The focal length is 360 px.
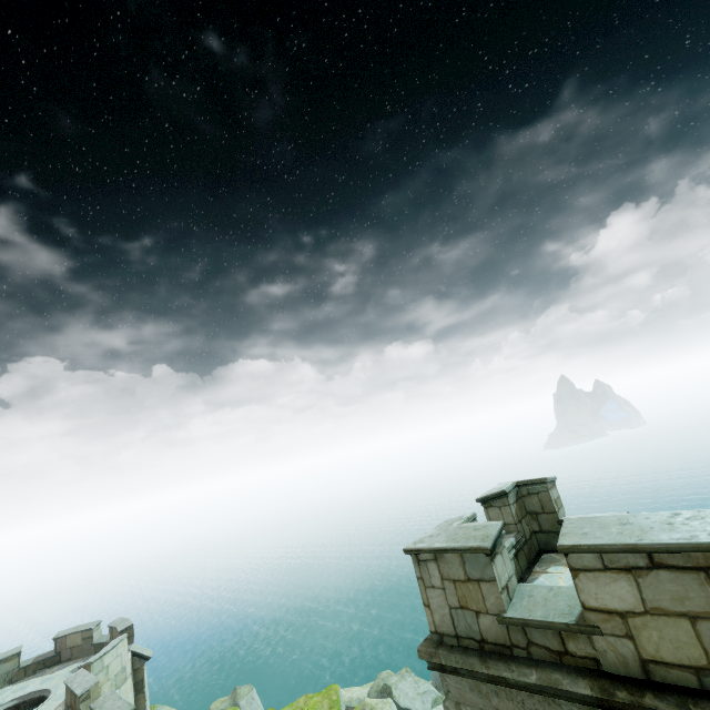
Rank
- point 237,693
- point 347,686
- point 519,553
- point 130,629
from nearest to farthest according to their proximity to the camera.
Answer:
point 519,553 → point 130,629 → point 237,693 → point 347,686

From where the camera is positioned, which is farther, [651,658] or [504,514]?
[504,514]

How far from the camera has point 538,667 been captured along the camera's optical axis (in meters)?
3.98

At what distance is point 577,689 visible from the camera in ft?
12.1

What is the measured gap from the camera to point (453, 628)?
15.6ft

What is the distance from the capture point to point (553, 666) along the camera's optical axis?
3934mm

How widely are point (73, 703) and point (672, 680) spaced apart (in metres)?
19.5

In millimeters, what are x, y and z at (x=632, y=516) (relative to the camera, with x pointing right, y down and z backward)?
(3093, 1797, -3951)

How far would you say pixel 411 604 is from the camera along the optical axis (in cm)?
6888

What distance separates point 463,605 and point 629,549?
2221 millimetres

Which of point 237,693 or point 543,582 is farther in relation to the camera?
point 237,693

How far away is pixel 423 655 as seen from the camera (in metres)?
4.87

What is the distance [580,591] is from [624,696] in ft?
2.84

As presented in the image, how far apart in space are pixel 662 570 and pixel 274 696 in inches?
2674

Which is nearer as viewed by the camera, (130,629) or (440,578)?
(440,578)

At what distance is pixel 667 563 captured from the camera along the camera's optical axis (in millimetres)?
3381

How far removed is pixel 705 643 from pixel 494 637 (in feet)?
6.84

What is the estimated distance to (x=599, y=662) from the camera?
3719mm

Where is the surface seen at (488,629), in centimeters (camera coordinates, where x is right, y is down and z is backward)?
(168, 346, -447)

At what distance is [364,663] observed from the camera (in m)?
54.0

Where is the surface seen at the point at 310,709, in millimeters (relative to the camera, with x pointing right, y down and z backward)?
(-3146, 24821, -24859)

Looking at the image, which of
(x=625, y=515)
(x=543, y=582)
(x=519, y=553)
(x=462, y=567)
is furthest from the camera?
(x=519, y=553)

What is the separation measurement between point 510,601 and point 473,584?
19.2 inches
